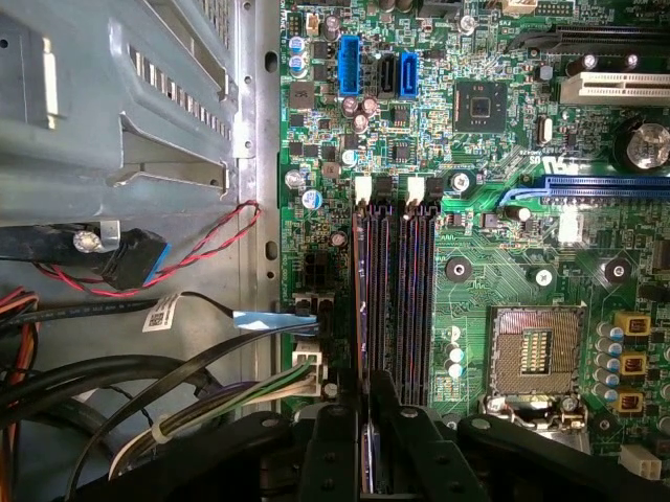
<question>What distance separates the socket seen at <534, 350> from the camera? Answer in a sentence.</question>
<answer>The socket seen at <534, 350> sits about 19.1 centimetres away.</answer>
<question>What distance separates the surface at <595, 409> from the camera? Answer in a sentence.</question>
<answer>The surface at <595, 409> sits about 19.7 centimetres away.</answer>
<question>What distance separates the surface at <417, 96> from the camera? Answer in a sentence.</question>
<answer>The surface at <417, 96> sits about 17.6 centimetres away.</answer>
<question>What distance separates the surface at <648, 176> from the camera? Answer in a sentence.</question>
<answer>The surface at <648, 176> sits about 17.9 centimetres away.</answer>
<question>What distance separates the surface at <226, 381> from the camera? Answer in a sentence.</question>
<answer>The surface at <226, 381> sits about 19.8 centimetres away.</answer>
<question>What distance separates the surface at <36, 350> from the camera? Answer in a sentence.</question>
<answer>The surface at <36, 350> sits about 17.6 centimetres away.</answer>
